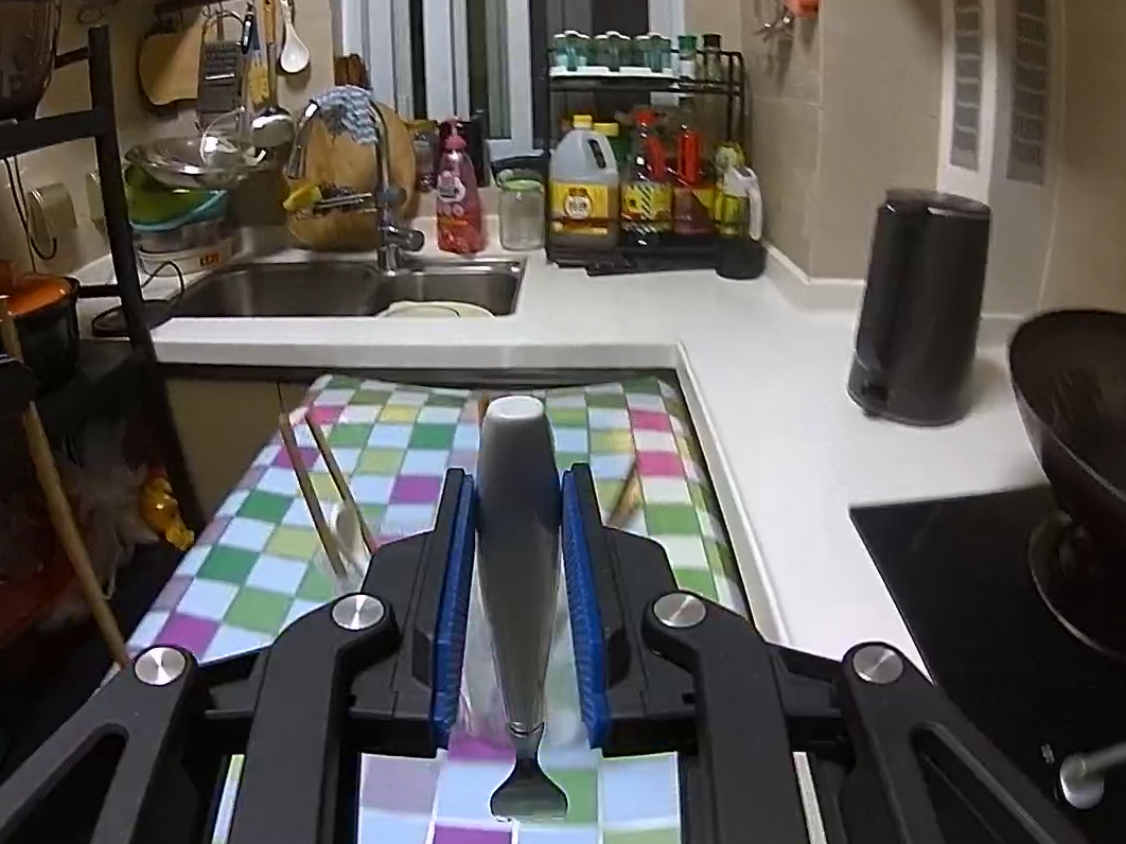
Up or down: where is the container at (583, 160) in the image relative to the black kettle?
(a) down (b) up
(b)
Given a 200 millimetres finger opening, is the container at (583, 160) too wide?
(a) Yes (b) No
(b)
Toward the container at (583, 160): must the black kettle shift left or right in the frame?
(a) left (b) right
(a)
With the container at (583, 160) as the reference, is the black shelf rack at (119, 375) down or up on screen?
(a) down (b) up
(a)
